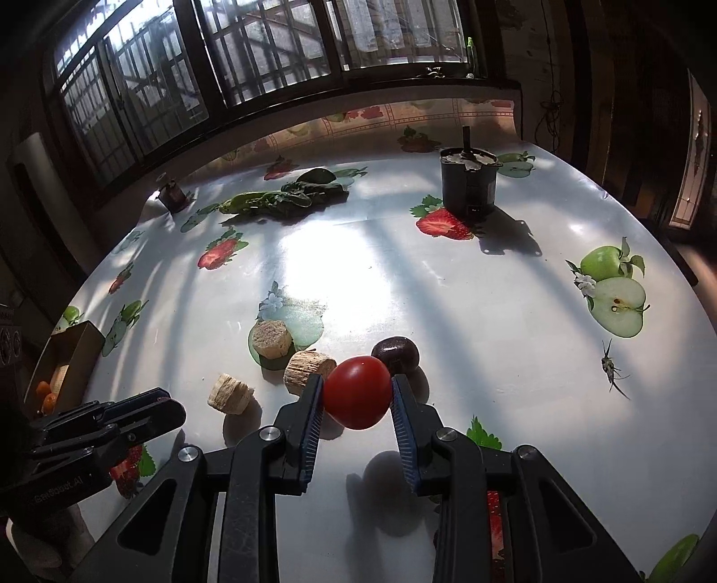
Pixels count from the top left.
Okay, the spot at x=182, y=135 versus the spot at x=496, y=114: which one's closer to the camera?
The spot at x=496, y=114
What distance separates the spot at x=229, y=168 from the camera (centimetres)?
51.4 cm
Give me the range from the camera to the spot at x=525, y=361. (Unit: centimetres)
14.0 cm
Report the point-to-point distance between the spot at x=295, y=237 and the spot at x=288, y=509. (Unit: centimetres)
24.7 cm
is the camera less than 20 cm away from the spot at x=295, y=237
Nope
When you look at this photo, can you tell me which of the two, the spot at x=173, y=372 or the spot at x=288, y=509, is positioned farther away from the camera that took it?
The spot at x=173, y=372
How far is the spot at x=229, y=168 away from the spot at x=173, y=372 (centimetres)?
50.6 cm
